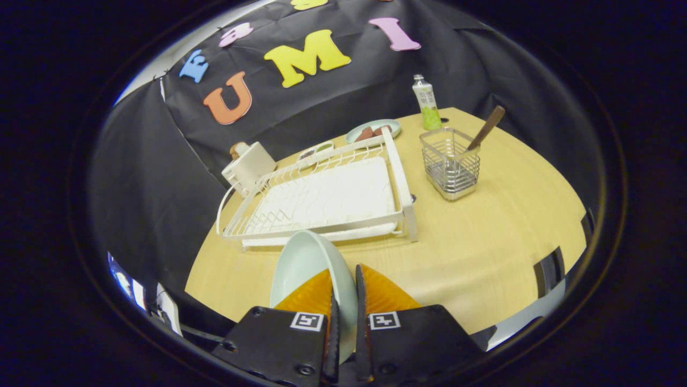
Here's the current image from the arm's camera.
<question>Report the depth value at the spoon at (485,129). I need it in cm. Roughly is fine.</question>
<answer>Around 17 centimetres</answer>
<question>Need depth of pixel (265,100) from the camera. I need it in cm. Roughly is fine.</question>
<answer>Around 66 centimetres</answer>
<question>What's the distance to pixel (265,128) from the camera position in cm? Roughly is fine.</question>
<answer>Around 77 centimetres</answer>
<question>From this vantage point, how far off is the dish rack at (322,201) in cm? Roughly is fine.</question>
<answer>Around 40 centimetres</answer>
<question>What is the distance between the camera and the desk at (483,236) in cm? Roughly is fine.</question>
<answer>Around 19 centimetres</answer>
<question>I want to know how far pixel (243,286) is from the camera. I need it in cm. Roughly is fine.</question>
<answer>Around 29 centimetres</answer>
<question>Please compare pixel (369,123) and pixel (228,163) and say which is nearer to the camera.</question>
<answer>Pixel (369,123)</answer>
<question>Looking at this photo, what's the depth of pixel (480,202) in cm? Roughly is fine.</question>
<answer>Around 23 centimetres</answer>
